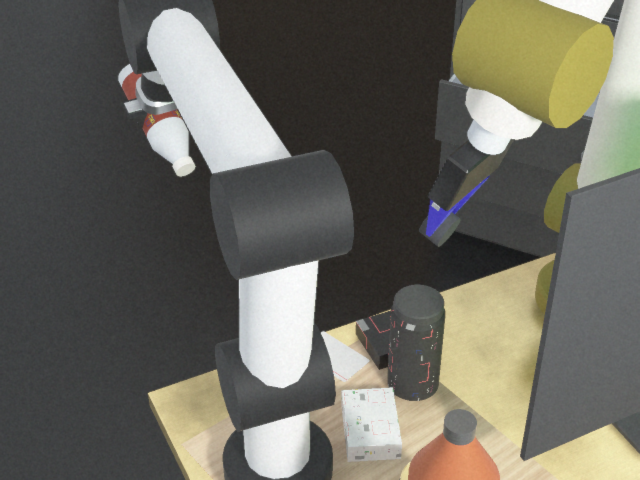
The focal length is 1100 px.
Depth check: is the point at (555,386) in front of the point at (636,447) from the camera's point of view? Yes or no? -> yes
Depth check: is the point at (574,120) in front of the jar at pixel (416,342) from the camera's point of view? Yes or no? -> yes
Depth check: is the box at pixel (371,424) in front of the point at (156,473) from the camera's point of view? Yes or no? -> yes
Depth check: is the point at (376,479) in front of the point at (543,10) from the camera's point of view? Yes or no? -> no
